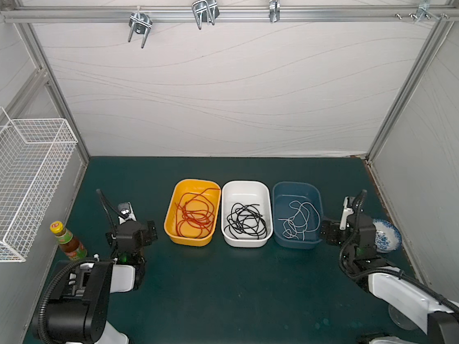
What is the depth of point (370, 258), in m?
0.698
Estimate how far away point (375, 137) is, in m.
1.201
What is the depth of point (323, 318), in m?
0.833
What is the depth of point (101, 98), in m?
1.055
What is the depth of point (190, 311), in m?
0.844
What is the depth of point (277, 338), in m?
0.798
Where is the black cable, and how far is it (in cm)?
(244, 219), 102.4 cm
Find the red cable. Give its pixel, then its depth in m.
(196, 214), 1.056 m
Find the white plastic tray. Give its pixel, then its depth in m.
(247, 205), 1.067 m
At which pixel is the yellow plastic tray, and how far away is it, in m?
(192, 211), 1.057 m
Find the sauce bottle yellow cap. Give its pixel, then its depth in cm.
(70, 246), 85.6 cm
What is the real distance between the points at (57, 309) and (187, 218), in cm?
59.9
